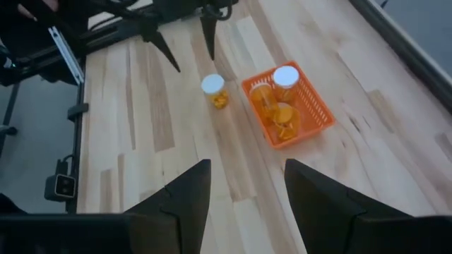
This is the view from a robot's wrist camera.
The forward offset of the pill bottle @ (212, 85) from the gripper's fingertips along the tool axis is 35.1 centimetres.
The approach depth from the fingertips to the orange basket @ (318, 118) is about 29.5 centimetres.
In the left-right direction, the pill bottle @ (212, 85) is displaced from the claw by 3.9 centimetres left.
Compared with the jaws, the orange basket is off to the right.
